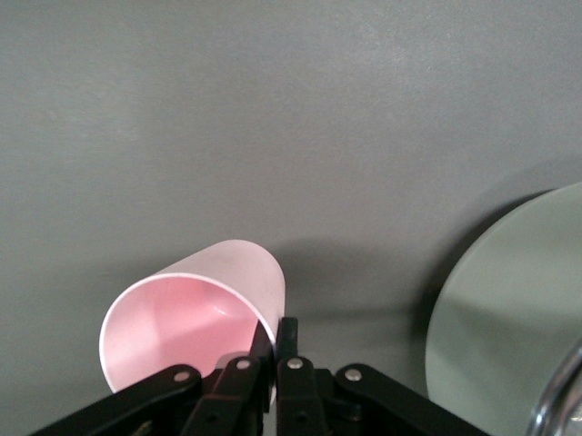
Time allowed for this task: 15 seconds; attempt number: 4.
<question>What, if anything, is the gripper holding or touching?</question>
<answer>The gripper's jaws are at the rim of a pink cup and appear to be pinching it.</answer>
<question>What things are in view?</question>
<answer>Pink cup, black gripper, pale round dish, shiny metal edge, grey surface</answer>
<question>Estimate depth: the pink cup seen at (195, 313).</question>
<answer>209 millimetres</answer>
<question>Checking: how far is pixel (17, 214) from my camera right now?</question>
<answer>265 millimetres</answer>
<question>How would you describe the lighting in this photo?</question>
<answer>Dim and soft, with soft shadows</answer>
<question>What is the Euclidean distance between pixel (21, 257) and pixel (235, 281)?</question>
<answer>222 millimetres</answer>
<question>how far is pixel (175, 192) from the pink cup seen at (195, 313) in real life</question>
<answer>96 millimetres</answer>
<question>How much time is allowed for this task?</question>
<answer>15 seconds</answer>
